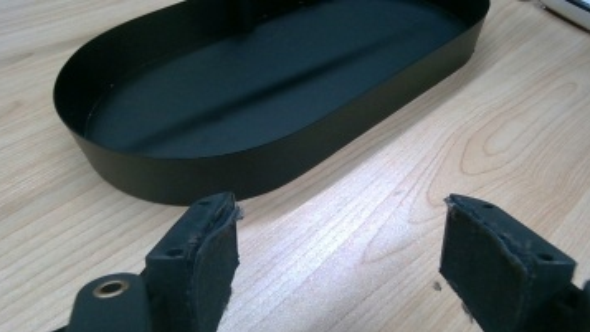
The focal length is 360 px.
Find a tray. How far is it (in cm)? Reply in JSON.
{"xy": [286, 156], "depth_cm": 16.4}
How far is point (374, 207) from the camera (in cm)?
16.8
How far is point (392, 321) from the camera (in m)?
0.134
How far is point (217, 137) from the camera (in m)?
0.198
